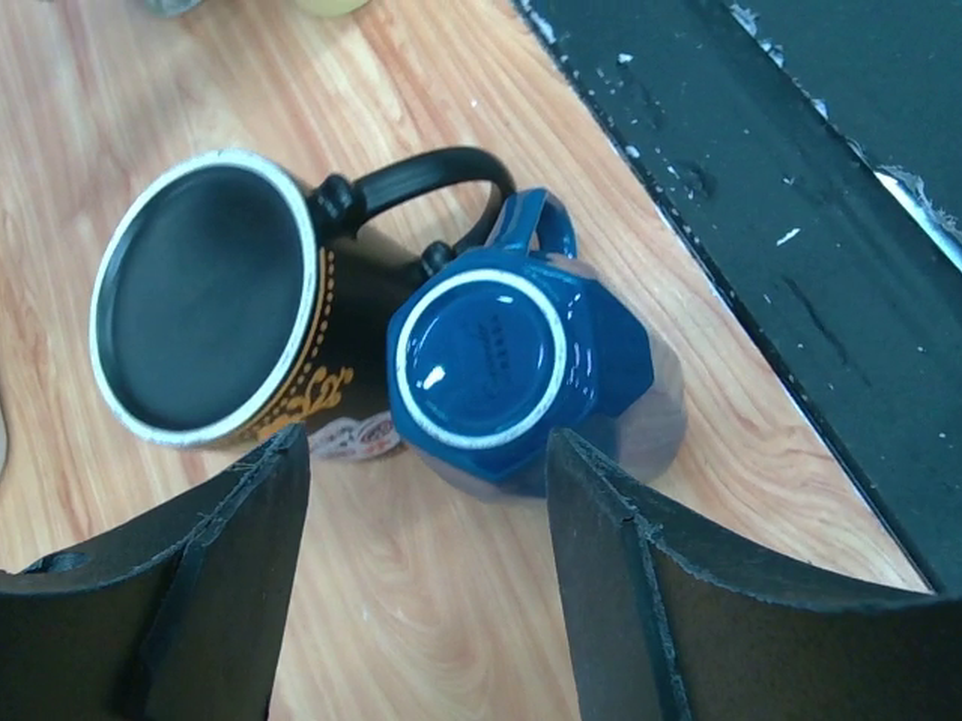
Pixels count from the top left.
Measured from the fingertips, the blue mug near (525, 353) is 1.4 inches away.
